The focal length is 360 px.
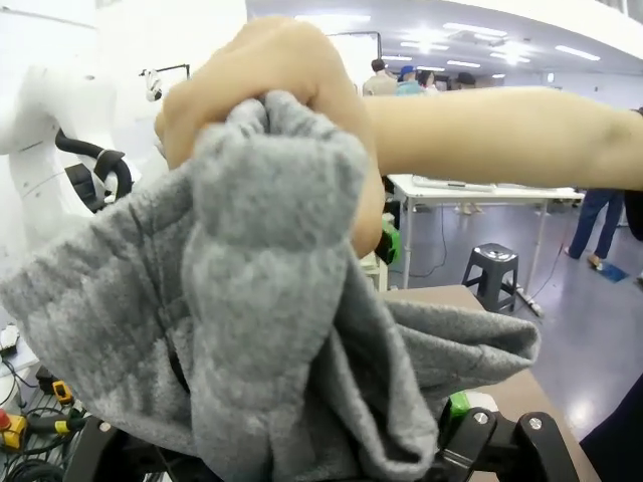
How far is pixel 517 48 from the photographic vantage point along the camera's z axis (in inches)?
179.87

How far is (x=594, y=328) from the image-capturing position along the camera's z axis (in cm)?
190.3

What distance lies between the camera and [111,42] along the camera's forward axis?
273.9cm

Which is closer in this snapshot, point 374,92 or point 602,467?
point 602,467

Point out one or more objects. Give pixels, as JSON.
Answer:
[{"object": "pants", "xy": [262, 300]}]

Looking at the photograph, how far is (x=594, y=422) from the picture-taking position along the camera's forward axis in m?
1.28

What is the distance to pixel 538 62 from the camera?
4.76 m

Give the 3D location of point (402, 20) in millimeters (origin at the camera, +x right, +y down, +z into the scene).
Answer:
(1092, -3117, 4165)

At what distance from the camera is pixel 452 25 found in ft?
13.64

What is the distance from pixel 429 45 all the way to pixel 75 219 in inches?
228.54

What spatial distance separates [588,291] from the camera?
230.6 centimetres

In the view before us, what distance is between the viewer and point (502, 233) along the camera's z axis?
135.08 inches

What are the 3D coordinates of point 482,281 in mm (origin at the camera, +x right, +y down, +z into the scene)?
(1057, 203, 2229)

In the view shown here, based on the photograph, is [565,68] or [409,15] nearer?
[409,15]

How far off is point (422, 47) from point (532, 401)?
5.77 meters

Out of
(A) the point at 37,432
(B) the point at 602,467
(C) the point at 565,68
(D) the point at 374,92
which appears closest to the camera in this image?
(B) the point at 602,467

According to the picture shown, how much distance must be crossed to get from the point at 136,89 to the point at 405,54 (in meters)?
4.25

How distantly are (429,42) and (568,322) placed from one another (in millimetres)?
4772
